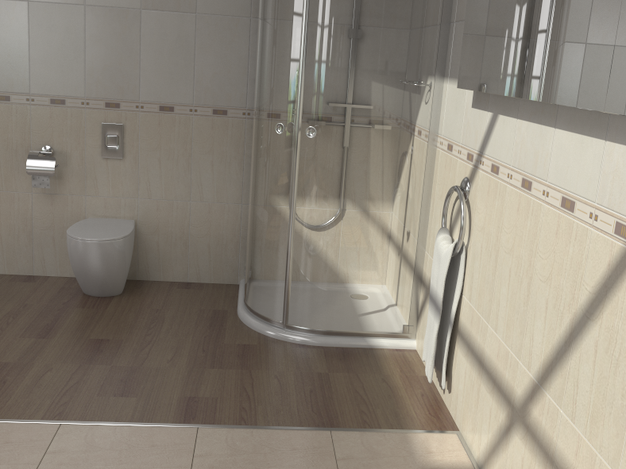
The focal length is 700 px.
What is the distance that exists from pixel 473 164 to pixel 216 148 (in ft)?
5.96

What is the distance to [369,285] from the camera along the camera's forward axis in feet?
11.3

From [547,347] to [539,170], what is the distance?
523mm

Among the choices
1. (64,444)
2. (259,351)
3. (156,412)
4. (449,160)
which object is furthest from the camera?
(259,351)

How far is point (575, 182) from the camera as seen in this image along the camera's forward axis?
187 cm

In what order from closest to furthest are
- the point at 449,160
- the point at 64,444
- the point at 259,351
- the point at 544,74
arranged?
the point at 544,74 < the point at 64,444 < the point at 449,160 < the point at 259,351

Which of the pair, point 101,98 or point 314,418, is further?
point 101,98

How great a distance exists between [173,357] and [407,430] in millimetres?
1134

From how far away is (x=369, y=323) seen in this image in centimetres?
349

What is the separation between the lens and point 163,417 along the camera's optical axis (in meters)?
2.70

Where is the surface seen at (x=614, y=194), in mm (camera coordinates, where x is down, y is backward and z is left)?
(-94, -1664, -712)

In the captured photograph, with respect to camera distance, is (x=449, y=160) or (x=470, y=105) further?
(x=449, y=160)

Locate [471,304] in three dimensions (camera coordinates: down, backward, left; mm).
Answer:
(266, -2684, -603)

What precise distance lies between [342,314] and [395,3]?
4.87 feet

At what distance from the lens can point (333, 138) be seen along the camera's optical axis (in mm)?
3261

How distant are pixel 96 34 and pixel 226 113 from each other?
828 millimetres

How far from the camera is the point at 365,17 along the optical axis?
313cm

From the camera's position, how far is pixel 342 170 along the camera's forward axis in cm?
330

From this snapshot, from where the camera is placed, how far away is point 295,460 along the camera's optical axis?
2478mm

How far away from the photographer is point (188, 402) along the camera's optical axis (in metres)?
2.83

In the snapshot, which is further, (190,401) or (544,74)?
(190,401)

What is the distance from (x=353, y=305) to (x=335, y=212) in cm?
48

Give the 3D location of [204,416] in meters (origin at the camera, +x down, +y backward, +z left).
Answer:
(0.70, -2.73, 0.42)
